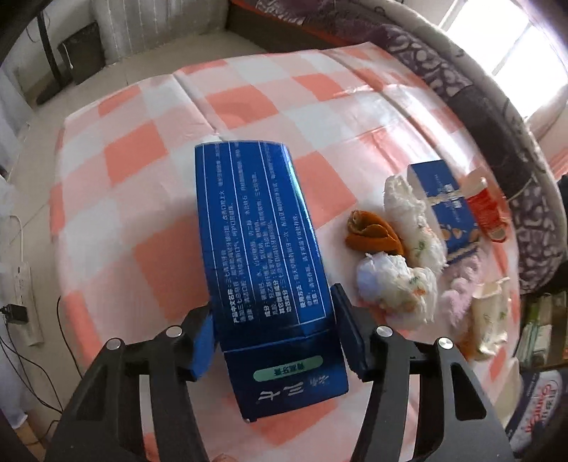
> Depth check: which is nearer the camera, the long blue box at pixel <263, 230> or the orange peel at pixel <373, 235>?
The long blue box
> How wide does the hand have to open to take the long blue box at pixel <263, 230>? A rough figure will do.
6cm
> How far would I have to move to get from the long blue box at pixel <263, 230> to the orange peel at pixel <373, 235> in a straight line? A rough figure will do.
8cm
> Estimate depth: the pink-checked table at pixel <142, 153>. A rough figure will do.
14cm
